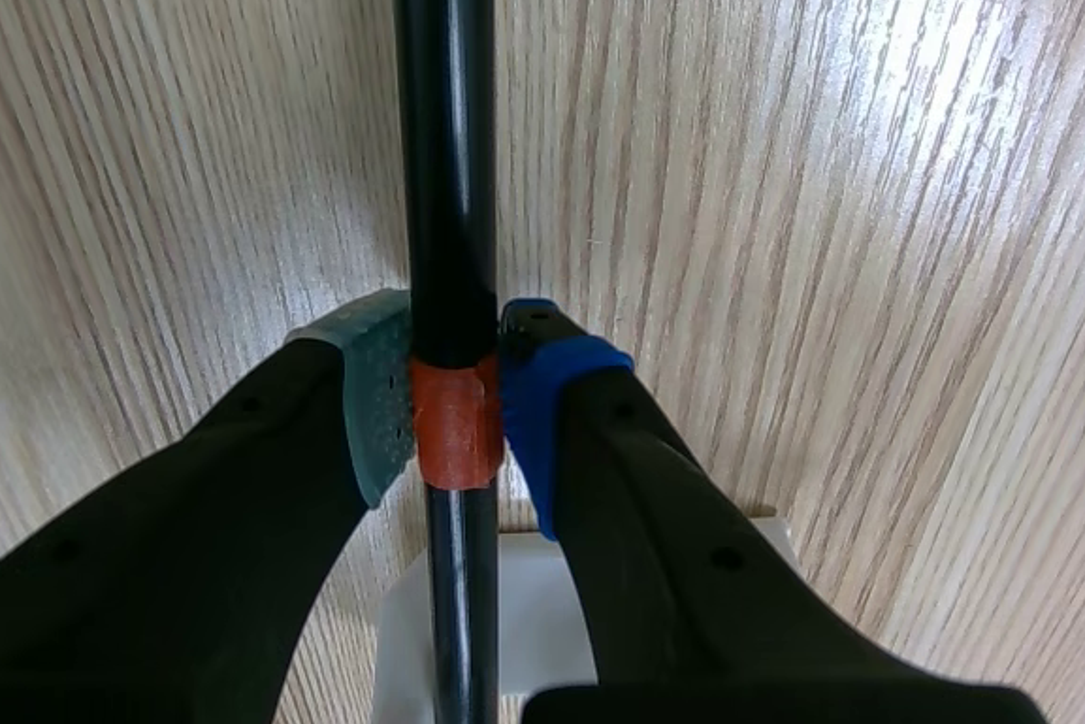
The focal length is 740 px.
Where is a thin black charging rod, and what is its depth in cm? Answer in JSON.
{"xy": [445, 80], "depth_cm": 8.2}
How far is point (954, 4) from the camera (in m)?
0.10
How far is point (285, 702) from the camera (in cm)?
18.6
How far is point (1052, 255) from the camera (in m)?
0.12
